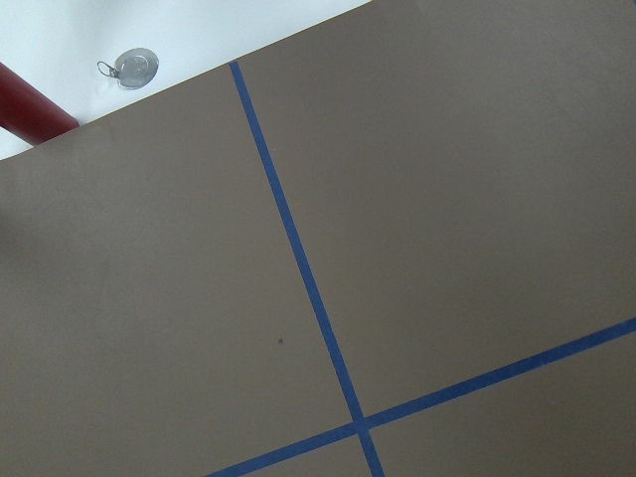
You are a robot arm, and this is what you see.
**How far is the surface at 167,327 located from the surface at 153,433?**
about 9.8cm

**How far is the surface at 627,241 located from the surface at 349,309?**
about 24.9cm

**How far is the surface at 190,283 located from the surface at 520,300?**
about 30.9cm

